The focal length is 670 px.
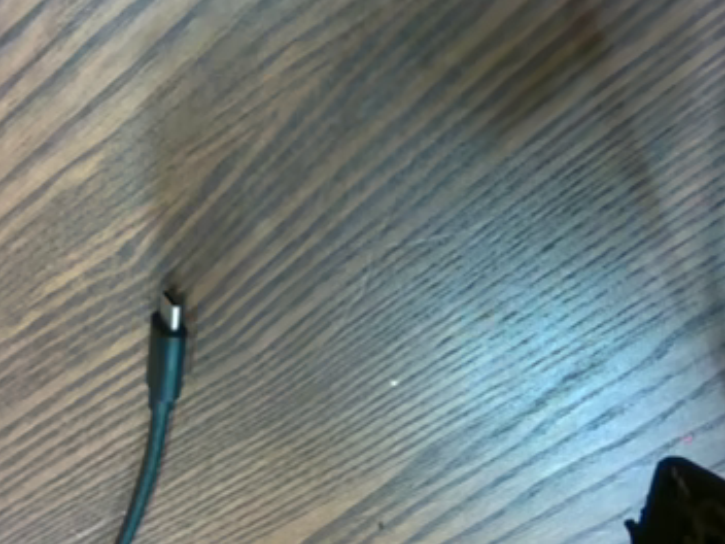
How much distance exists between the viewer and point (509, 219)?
149mm

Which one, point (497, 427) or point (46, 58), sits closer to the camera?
point (46, 58)

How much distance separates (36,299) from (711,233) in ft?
0.528

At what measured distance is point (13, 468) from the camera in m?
0.194

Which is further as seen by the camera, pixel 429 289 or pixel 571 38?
pixel 429 289

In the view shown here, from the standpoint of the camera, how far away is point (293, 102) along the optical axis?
0.460 ft

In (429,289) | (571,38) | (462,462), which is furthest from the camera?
(462,462)

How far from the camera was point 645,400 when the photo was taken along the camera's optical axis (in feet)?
0.548

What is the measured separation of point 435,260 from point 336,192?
0.028 m

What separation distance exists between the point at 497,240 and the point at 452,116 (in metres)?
0.030

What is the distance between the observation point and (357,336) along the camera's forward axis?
0.165 metres

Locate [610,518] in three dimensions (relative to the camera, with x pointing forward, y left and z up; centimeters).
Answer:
(18.5, -6.6, -6.6)

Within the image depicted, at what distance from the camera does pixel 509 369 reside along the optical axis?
166 mm

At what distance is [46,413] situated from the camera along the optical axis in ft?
0.604

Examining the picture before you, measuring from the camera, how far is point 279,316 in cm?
16.4

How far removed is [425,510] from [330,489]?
1.05 inches

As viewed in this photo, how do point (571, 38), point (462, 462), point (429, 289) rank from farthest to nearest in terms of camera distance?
point (462, 462), point (429, 289), point (571, 38)

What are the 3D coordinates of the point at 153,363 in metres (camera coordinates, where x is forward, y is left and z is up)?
(0.167, 0.053, -0.023)

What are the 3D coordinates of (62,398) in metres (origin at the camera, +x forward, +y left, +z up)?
(0.181, 0.083, -0.035)

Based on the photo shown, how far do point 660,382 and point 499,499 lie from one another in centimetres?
5.3

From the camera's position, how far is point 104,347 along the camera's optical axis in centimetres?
17.3

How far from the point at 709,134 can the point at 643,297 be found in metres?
0.038

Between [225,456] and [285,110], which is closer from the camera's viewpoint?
[285,110]
